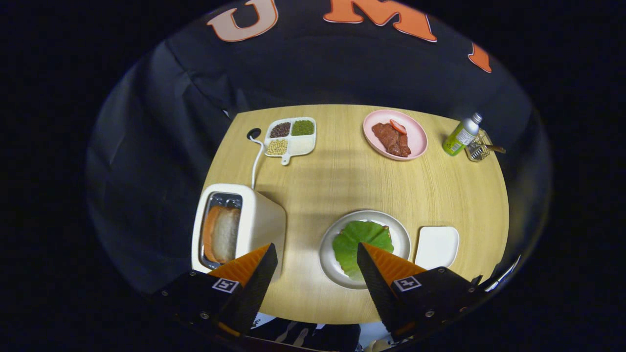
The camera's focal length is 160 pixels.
How far do you reckon the small white square tray near (437, 245) is from the round white plate near (329, 254)?

The segment joining the small white square tray near (437, 245) and the round white plate near (329, 254) has a length of 11.0 inches.

From the viewpoint of this shot, is the round white plate near (329, 254) under 20 inches away?

yes

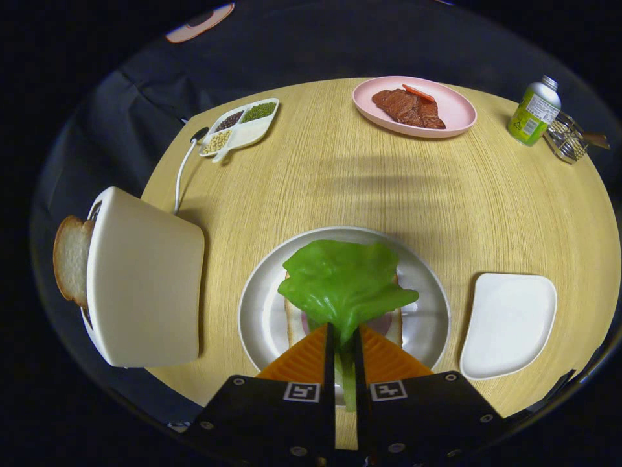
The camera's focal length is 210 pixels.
How far do you reckon the leafy greens near (342, 282) is from the round plate near (258, 311)?

The segment joining the leafy greens near (342, 282) and the round plate near (258, 311) has a length of 4.8 inches.

From the viewpoint of this shot, is the surface at (461, 292) under 3.9 inches away?

no

